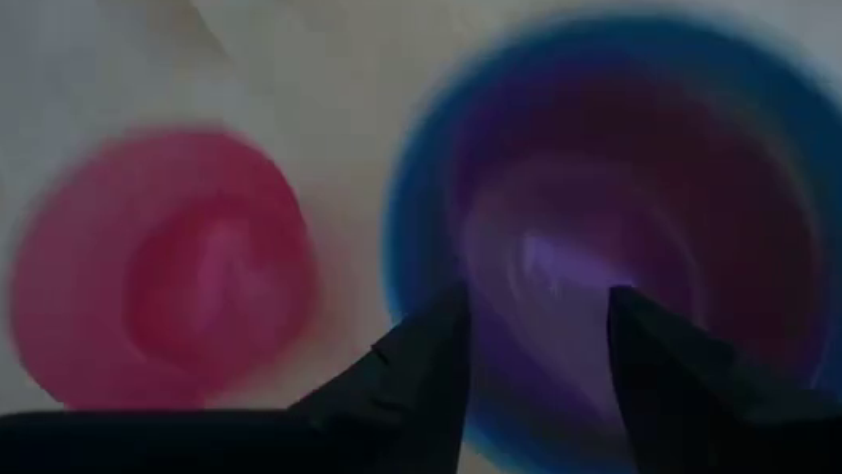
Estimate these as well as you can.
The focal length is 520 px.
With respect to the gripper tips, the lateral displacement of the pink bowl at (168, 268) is 0.16 m left.
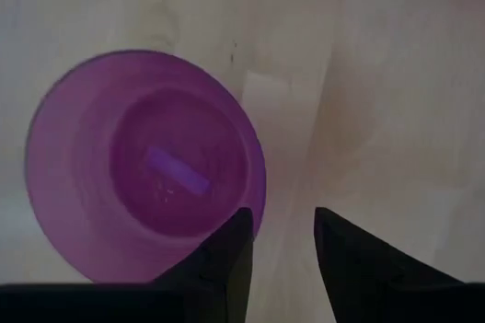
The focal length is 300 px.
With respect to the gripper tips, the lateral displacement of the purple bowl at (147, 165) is 0.08 m left.
